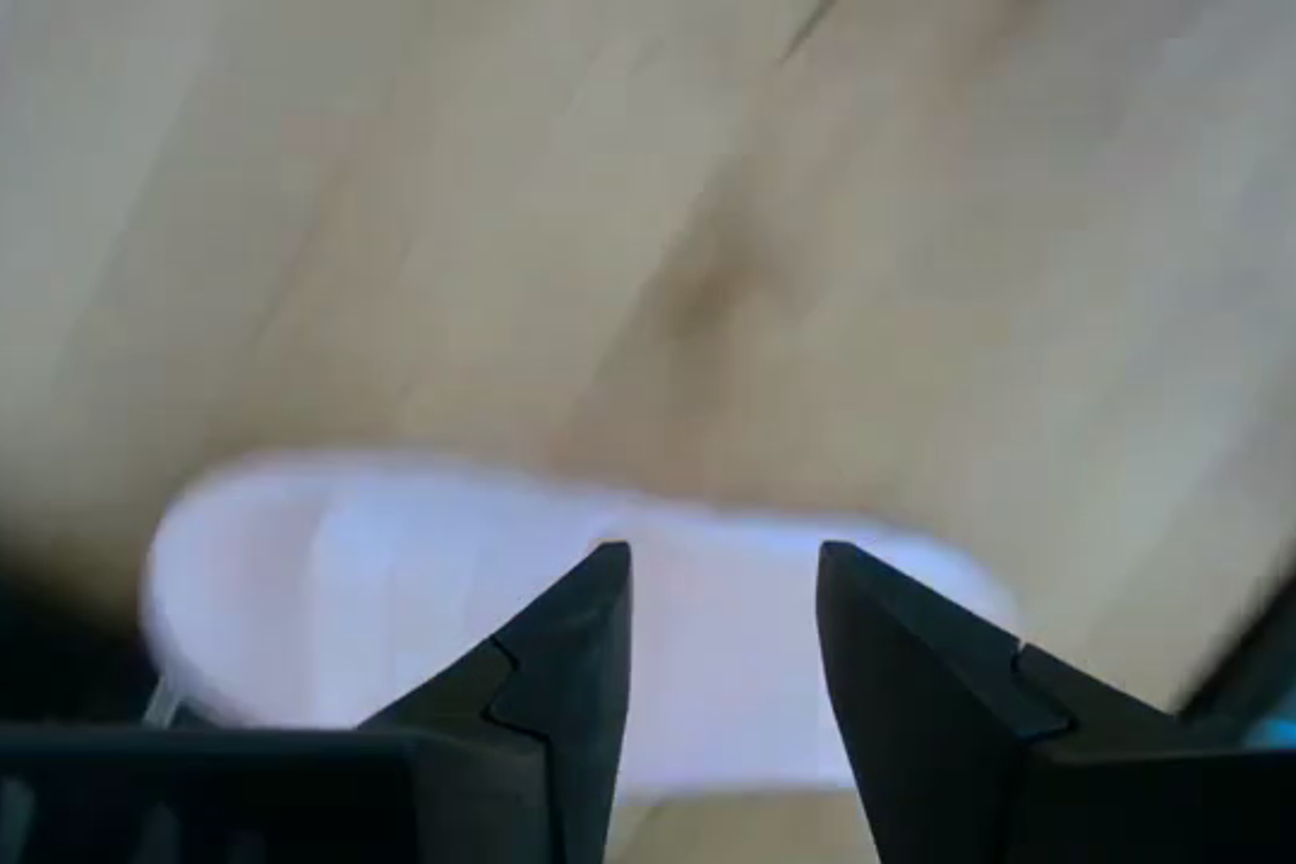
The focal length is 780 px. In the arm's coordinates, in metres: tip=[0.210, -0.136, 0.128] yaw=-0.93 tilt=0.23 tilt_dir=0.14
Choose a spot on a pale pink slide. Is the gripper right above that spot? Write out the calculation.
Pale pink slide: at (346, 562)
Going straight down, the gripper lands at: (620, 437)
Gap right in the picture ≈ -0.084 m
Gap up in the picture ≈ -0.038 m
Picture right, in the arm's axes = (cos(yaw), sin(yaw)) = (cos(-0.93), sin(-0.93)) = (0.598, -0.802)
Picture up, in the arm's axes = (-sin(yaw), cos(yaw)) = (0.802, 0.598)
Move = gap right * picture right + gap up * picture up = -0.084 * (0.598, -0.802) + (-0.038) * (0.802, 0.598) = (-0.081, 0.045) m
Goal = tip + move = (0.210, -0.136) + (-0.081, 0.045) = (0.129, -0.091) m
Length of the move = sqrt((-0.081)^2 + 0.045^2) = 0.093 m
Lined up (within 0.02 m)? 0.093 >= 0.02, so no
